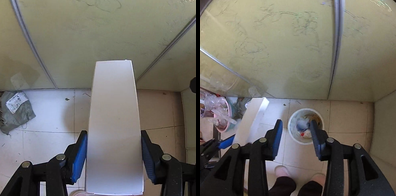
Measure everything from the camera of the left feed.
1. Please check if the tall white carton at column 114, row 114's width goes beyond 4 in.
No
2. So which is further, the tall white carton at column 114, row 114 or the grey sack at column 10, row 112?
The grey sack
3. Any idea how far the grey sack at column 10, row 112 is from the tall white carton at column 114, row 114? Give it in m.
Approx. 0.574 m
